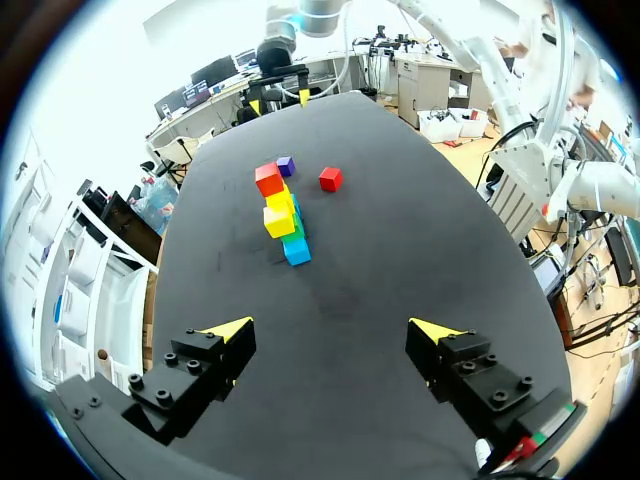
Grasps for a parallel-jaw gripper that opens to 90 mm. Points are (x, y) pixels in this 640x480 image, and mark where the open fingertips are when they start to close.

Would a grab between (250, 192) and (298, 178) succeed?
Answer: Yes

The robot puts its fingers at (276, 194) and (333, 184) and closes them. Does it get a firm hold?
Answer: No

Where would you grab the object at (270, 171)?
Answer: [[258, 199], [291, 186]]

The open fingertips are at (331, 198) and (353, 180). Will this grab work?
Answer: No

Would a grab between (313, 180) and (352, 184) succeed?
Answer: Yes

